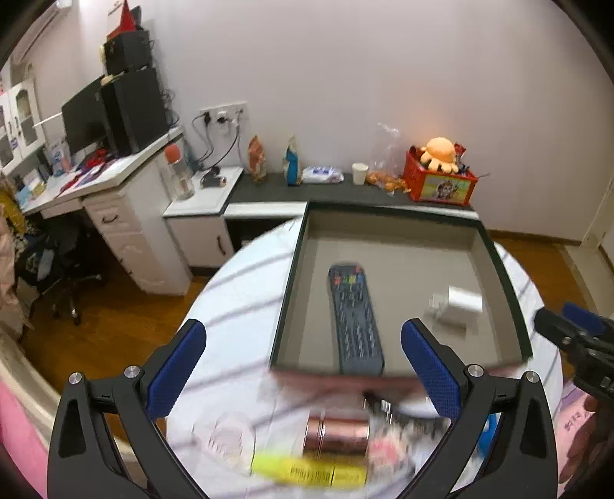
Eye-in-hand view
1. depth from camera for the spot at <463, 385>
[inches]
2.2 inches from the camera.
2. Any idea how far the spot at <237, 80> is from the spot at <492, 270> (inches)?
approx 45.3 inches
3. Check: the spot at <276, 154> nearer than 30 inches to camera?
no
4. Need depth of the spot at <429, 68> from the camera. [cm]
It's about 70.8 centimeters away.
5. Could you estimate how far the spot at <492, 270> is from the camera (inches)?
Roughly 10.0 inches from the viewpoint.
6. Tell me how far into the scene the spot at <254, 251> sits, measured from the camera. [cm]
Around 34.7 centimeters.
